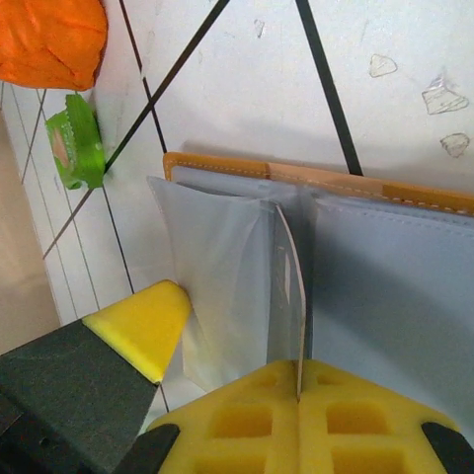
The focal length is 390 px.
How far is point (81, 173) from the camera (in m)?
0.234
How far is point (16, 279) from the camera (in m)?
0.535
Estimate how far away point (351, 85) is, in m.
0.096
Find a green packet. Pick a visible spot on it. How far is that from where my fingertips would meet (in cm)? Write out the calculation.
Where the fingertips would meet: pixel (297, 385), depth ≈ 9.3 cm
Green packet: pixel (73, 128), depth ≈ 22.5 cm
Ahead = object depth − fingertip depth = 22.5 − 9.3 = 13.2 cm
Right of the fingertips ≈ -12.8 cm
Down from the fingertips ≈ -10.0 cm
Distance = √(ahead² + right² + down²) = √(13.2² + (-12.8)² + (-10.0)²) = 20.9 cm
